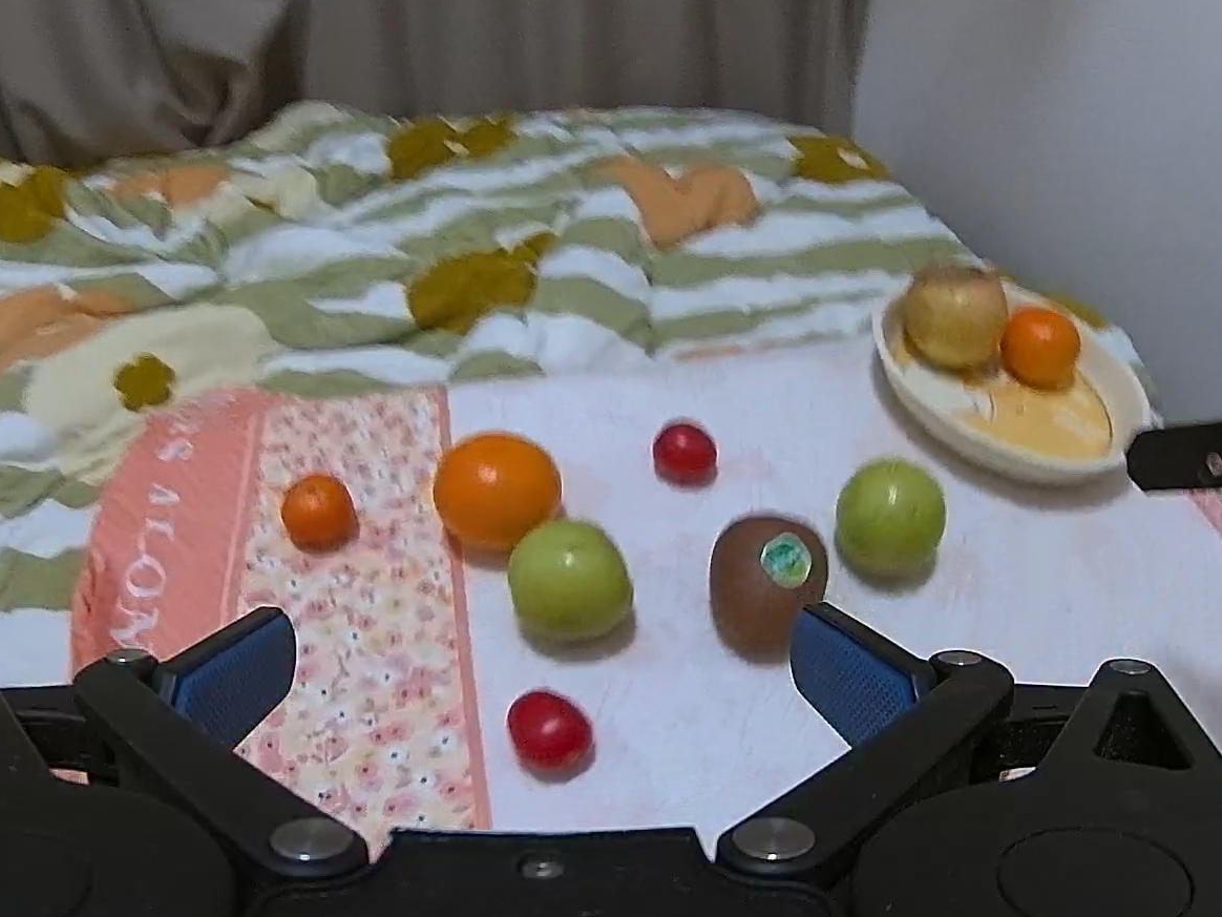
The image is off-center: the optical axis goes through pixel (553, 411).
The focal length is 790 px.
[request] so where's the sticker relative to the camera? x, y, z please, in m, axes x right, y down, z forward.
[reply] (0.100, 0.051, 0.314)
